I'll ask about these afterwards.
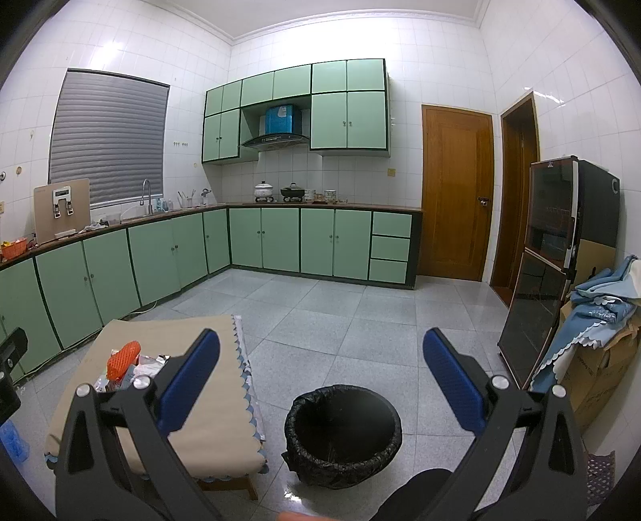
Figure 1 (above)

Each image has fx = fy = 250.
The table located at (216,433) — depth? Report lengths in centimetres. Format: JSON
{"result_cm": 36.4}

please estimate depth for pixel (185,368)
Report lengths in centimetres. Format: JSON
{"result_cm": 8.4}

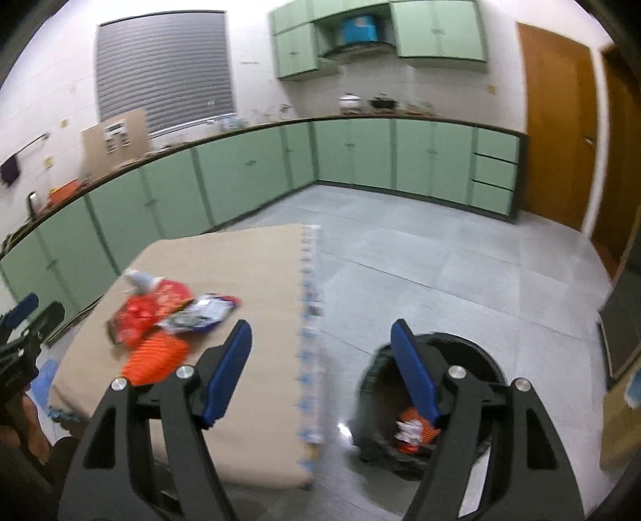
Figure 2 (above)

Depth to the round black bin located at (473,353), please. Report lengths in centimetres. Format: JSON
{"result_cm": 49.1}

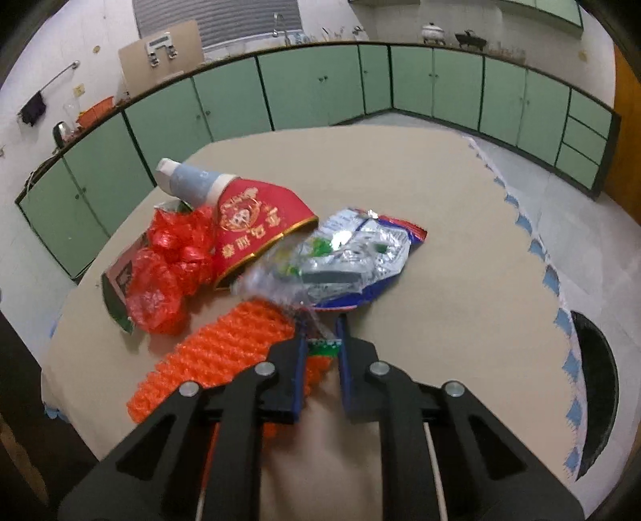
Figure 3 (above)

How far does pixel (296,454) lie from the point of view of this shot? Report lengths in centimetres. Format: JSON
{"result_cm": 10.3}

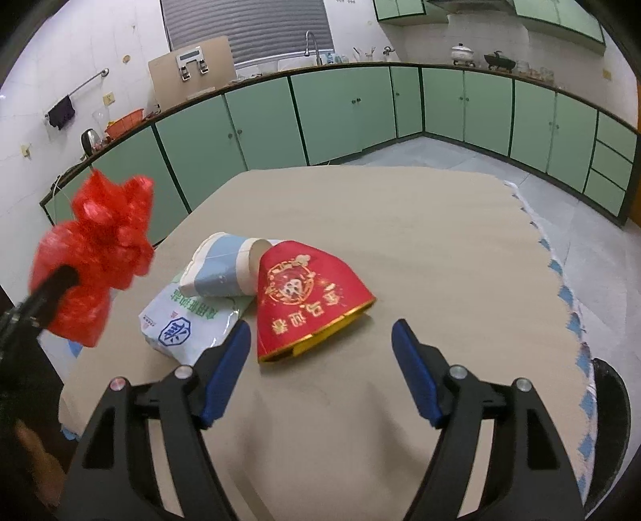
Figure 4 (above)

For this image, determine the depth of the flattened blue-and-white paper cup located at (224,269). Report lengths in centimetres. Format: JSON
{"result_cm": 19.5}

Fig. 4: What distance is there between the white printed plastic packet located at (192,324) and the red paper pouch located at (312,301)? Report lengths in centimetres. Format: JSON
{"result_cm": 12.6}

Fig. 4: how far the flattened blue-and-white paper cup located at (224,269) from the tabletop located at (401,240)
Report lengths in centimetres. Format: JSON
{"result_cm": 18.1}

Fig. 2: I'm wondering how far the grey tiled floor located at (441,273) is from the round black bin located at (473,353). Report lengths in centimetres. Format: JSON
{"result_cm": 79.7}

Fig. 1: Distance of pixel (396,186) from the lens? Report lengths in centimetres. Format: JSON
{"result_cm": 262.8}

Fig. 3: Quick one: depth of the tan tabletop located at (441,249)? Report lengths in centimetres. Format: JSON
{"result_cm": 18.4}

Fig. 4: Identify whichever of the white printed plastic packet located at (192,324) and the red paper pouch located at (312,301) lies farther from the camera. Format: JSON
{"result": "white printed plastic packet"}

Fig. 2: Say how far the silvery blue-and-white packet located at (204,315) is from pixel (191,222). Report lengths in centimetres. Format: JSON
{"result_cm": 163.5}

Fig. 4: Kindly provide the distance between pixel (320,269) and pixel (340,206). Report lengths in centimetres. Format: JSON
{"result_cm": 16.1}

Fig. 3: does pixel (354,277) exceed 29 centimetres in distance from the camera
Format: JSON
{"result": false}

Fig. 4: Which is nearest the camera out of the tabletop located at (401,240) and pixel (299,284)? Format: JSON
{"result": "pixel (299,284)"}

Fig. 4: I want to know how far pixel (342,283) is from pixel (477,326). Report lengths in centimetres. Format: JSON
{"result_cm": 11.6}

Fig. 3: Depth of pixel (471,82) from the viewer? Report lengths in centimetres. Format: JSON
{"result_cm": 129.5}

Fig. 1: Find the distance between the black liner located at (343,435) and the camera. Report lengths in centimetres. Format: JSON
{"result_cm": 75.9}

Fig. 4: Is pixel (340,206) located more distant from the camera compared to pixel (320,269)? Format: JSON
{"result": true}

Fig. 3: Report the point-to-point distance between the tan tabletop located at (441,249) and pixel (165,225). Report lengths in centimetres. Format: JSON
{"result_cm": 22.1}

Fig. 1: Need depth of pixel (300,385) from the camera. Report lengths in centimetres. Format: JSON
{"result_cm": 116.1}

